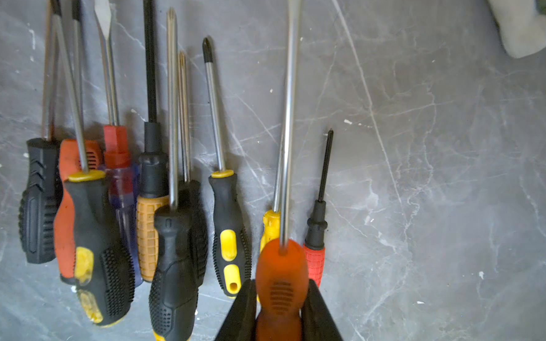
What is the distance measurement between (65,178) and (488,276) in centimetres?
36.2

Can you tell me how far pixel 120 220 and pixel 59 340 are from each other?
12.7 cm

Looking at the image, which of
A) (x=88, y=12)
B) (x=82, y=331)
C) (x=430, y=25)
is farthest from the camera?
(x=82, y=331)

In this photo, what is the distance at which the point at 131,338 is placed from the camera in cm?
17.1

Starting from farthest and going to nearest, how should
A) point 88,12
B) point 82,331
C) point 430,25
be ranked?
point 82,331 → point 430,25 → point 88,12

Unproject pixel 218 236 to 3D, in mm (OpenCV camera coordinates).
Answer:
(-36, 41, 138)

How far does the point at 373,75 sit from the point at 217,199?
131mm

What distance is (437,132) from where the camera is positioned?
0.16m

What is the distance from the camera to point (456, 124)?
0.532 ft

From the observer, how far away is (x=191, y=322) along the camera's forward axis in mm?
130

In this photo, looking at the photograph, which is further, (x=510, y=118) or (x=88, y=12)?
(x=510, y=118)

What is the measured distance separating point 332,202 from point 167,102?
134 millimetres

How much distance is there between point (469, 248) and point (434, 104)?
138 mm

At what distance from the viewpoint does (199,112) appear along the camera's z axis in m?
0.14

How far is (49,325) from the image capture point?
15.8 cm

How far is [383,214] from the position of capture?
0.17m

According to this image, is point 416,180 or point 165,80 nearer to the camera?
point 165,80

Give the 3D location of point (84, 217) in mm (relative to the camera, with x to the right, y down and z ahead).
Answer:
(-97, 23, 107)

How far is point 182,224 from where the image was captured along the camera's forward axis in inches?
4.73

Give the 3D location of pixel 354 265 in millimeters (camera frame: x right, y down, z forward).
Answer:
(72, 78, 183)

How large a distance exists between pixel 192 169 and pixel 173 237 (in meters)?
0.04

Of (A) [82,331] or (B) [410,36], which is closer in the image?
(B) [410,36]

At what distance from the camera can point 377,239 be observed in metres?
0.18
